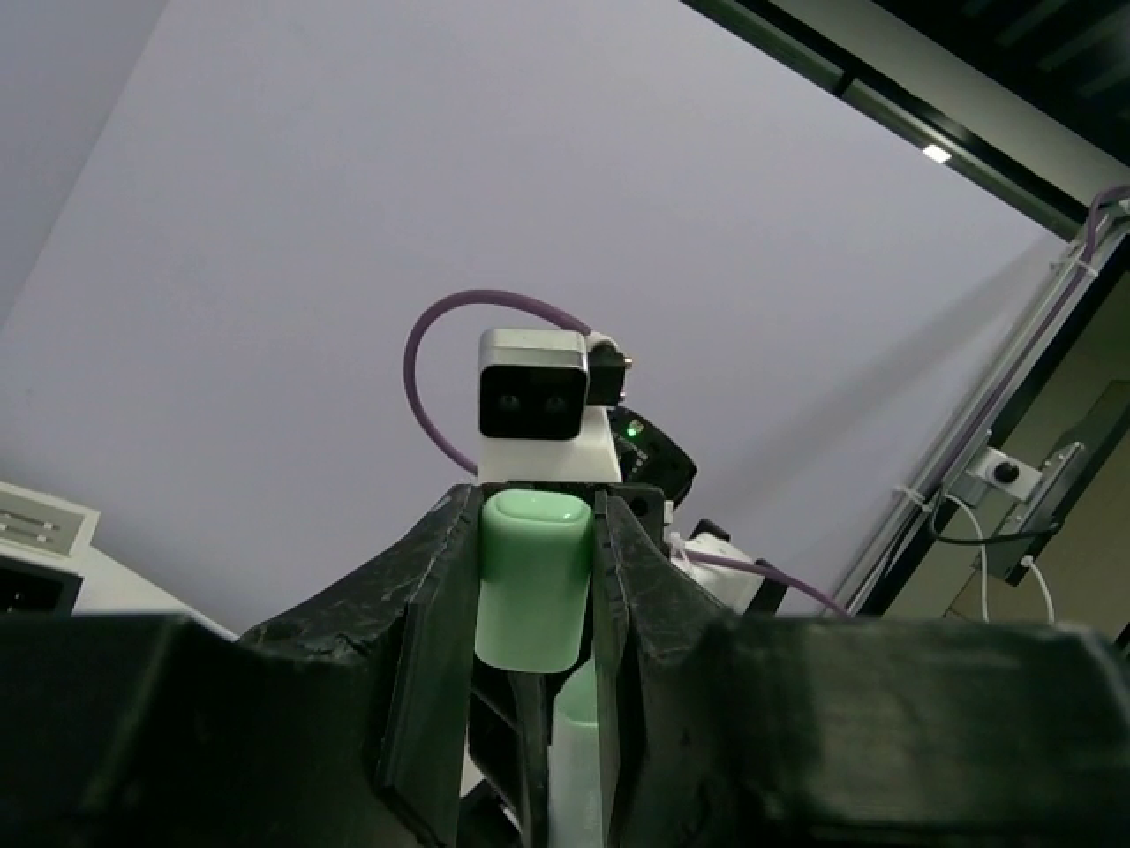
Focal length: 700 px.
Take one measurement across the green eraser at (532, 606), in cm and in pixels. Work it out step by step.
True span ≈ 3.6 cm
Endpoints: (530, 672), (538, 492)
Apparent span = sqrt((538 - 530)^2 + (672 - 492)^2) = 180 px
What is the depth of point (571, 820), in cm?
18.3
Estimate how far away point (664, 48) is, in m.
0.740
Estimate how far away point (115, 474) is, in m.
0.824
